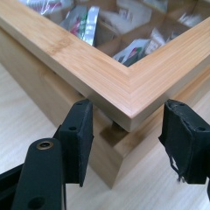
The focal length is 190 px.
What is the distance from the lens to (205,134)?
6.8cm

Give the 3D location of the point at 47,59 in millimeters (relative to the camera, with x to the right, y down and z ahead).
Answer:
(-33, -27, 111)

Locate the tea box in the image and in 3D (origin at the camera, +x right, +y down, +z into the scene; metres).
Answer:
(120,82), at (0.007, -0.011, 0.091)

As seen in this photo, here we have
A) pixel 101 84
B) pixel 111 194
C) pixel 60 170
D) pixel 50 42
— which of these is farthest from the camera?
pixel 111 194

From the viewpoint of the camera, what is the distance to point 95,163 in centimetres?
15.4

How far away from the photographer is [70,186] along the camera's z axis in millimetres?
164

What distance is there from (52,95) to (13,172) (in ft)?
0.273

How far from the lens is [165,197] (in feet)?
0.535

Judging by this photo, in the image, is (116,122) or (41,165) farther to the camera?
(116,122)

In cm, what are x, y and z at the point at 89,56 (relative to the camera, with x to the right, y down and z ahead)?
(-0.8, -2.6, 10.3)

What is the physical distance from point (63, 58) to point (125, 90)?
0.128 feet

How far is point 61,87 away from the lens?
0.121 m

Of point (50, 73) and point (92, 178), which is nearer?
point (50, 73)

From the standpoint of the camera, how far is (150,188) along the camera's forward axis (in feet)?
0.549

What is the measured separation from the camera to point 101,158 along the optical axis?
13.4cm

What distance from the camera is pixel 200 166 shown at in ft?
0.237

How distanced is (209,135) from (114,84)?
0.046m

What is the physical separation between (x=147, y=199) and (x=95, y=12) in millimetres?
177
